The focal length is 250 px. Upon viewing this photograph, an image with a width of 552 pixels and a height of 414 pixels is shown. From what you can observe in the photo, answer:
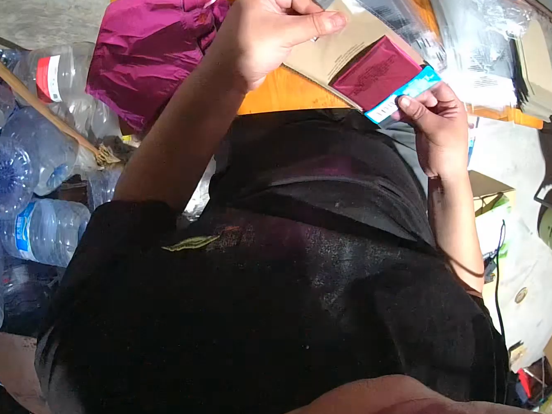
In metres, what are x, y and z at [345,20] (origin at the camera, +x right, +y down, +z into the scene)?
(0.068, -0.168, 0.178)

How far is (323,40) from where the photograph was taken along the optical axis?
0.724ft

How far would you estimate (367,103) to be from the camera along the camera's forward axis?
0.28 meters

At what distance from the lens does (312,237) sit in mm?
225

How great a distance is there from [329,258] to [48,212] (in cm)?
102.2

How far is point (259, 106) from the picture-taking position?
340mm

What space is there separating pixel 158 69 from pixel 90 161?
0.77 m

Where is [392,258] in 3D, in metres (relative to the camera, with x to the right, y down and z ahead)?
(0.115, 0.049, 0.227)

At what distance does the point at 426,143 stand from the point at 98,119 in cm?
120.1

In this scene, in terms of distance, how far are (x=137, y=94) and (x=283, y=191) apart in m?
0.30

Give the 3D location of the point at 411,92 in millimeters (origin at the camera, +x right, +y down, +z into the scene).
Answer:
(165, -135, 250)

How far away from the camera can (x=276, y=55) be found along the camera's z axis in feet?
0.65

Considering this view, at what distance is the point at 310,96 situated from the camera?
1.082 feet

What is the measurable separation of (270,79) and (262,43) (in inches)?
5.74

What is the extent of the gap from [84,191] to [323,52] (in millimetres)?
1118

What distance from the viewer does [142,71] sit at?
1.070 ft

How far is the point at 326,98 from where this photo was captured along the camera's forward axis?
12.92 inches

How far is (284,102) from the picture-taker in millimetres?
335
